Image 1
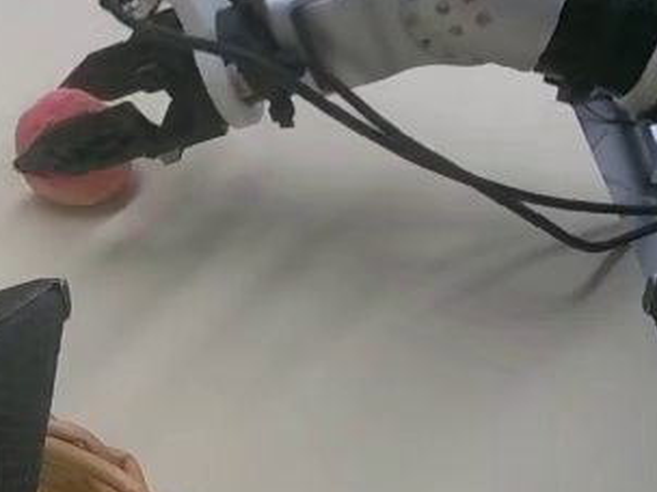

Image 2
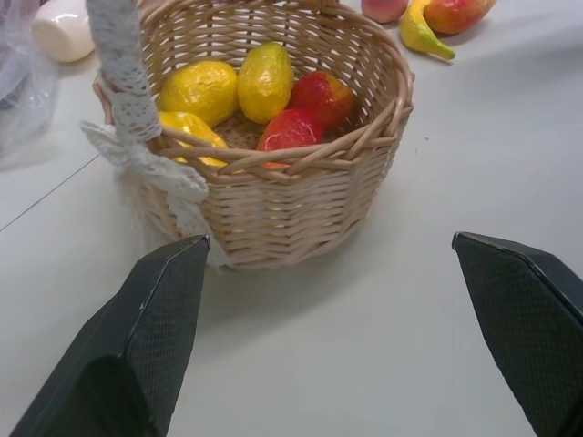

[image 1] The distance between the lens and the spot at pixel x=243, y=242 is 43.8 centimetres.
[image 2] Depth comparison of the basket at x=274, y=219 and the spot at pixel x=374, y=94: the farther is the spot at pixel x=374, y=94.
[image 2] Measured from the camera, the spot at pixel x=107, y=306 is 6.4 centimetres away.
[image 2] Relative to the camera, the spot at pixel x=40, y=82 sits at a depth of 36.8 centimetres.
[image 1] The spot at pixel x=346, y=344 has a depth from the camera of 38.5 centimetres.
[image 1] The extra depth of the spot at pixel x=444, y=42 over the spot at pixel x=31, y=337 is 28.7 centimetres.
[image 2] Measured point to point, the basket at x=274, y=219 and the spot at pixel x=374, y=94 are 15.1 centimetres apart.
